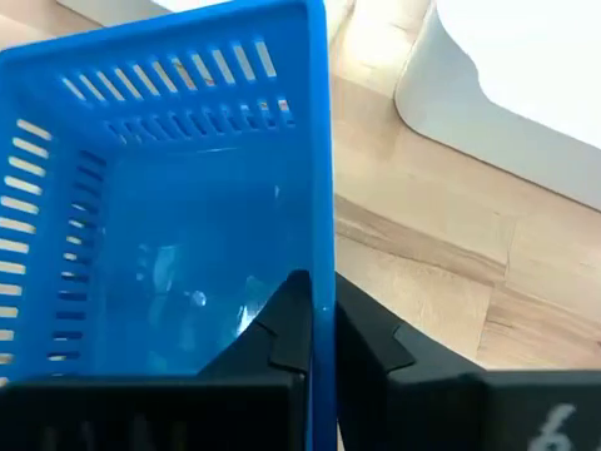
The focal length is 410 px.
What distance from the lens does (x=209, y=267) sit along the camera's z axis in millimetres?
172

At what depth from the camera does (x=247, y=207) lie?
0.579 ft

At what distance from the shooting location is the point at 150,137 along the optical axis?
180mm

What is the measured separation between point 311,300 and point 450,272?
6.49 inches

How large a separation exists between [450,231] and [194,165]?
14.6 centimetres

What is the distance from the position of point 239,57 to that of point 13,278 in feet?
0.371

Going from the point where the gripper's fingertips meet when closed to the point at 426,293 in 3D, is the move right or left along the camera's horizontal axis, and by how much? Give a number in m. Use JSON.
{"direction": "right", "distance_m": 0.062}

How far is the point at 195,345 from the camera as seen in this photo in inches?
6.48

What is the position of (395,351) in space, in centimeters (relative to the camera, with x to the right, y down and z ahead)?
(1.5, 2.0, 6.7)

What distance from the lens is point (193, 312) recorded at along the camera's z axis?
0.168m

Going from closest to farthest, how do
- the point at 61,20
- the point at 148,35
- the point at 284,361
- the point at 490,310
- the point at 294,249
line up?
the point at 284,361
the point at 148,35
the point at 294,249
the point at 490,310
the point at 61,20

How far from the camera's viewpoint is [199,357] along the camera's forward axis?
0.163m

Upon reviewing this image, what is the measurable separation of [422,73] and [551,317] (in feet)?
0.490

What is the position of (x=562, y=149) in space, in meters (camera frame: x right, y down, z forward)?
(0.125, -0.036, 0.199)

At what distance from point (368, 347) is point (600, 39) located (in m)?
0.307

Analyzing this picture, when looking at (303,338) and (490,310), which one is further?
(490,310)

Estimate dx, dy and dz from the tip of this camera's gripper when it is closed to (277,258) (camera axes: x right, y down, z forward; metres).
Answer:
(-0.016, -0.005, 0.059)

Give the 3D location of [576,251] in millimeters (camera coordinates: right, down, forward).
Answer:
(158, 15, 240)

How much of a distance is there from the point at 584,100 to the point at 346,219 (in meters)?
0.173

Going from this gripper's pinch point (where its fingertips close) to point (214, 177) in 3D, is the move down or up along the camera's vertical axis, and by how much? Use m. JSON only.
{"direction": "up", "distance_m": 0.040}

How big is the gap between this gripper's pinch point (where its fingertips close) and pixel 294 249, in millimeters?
60

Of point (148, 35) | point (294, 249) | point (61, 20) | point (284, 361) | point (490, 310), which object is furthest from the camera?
point (61, 20)

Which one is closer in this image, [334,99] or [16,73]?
[16,73]

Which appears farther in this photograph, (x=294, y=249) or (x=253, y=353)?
(x=294, y=249)

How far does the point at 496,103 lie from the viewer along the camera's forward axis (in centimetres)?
18.7

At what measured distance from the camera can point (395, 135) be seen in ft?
0.817

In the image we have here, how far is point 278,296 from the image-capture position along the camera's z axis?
8.9 cm
